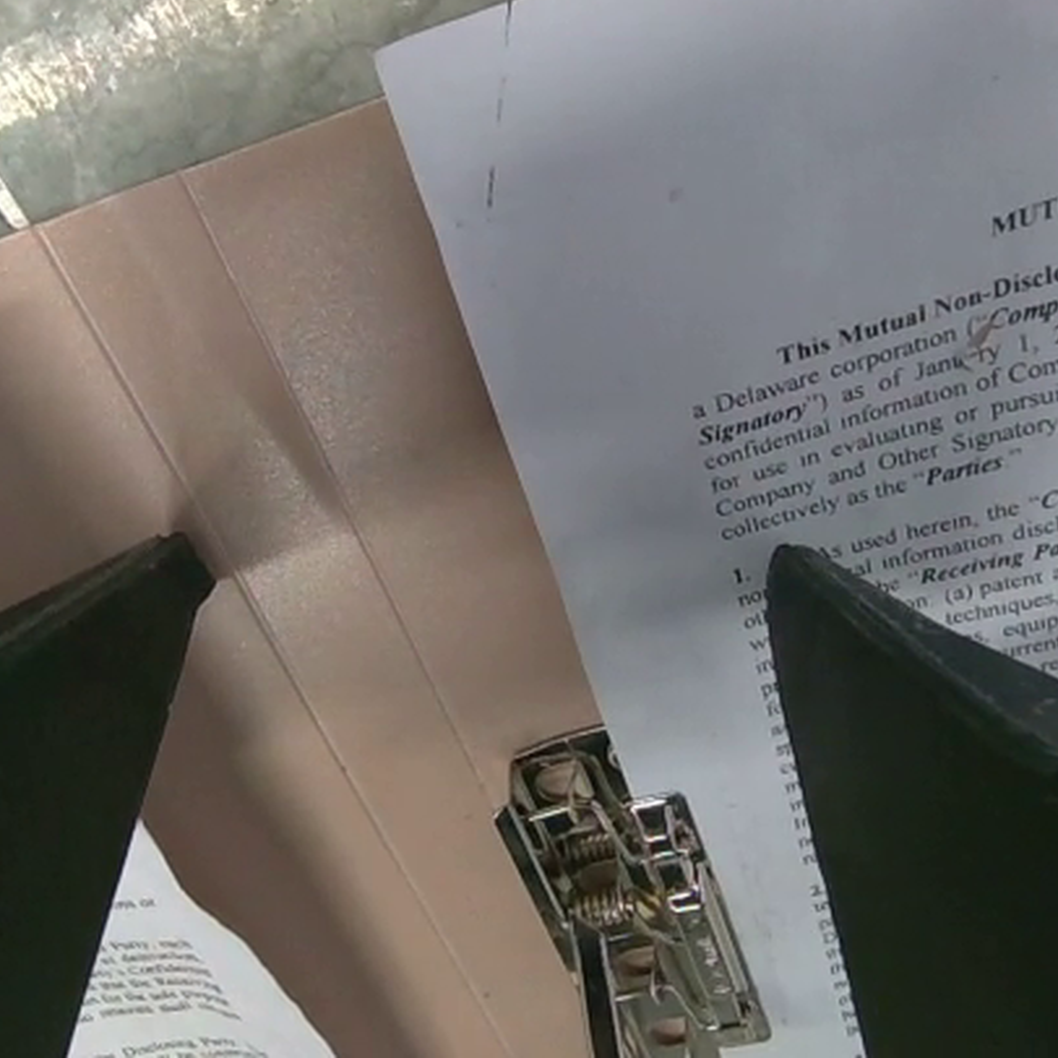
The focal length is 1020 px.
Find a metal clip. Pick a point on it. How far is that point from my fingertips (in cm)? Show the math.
Where the fingertips would meet: at (474, 560), depth ≈ 14.9 cm
Metal clip: at (613, 863), depth ≈ 17.5 cm
Ahead = object depth − fingertip depth = 17.5 − 14.9 = 2.6 cm
Right of the fingertips ≈ 2.3 cm
Down from the fingertips ≈ 5.5 cm
Total distance = √(ahead² + right² + down²) = √(2.6² + 2.3² + 5.5²) = 6.5 cm
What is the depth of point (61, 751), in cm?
10.6
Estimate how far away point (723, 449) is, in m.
0.142
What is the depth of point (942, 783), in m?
0.087
